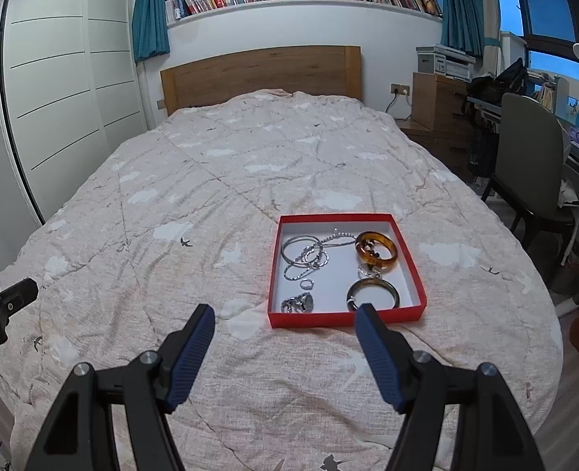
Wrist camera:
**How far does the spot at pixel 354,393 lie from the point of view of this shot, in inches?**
Approximately 8.7 inches

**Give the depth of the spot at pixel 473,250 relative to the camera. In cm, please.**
Approximately 36.2 centimetres

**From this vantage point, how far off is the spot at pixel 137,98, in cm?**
Approximately 160.0 centimetres

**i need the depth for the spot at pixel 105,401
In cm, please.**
Approximately 5.3 centimetres

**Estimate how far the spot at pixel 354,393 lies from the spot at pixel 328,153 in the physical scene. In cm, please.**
Approximately 73.3 centimetres

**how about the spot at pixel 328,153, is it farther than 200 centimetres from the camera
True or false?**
False

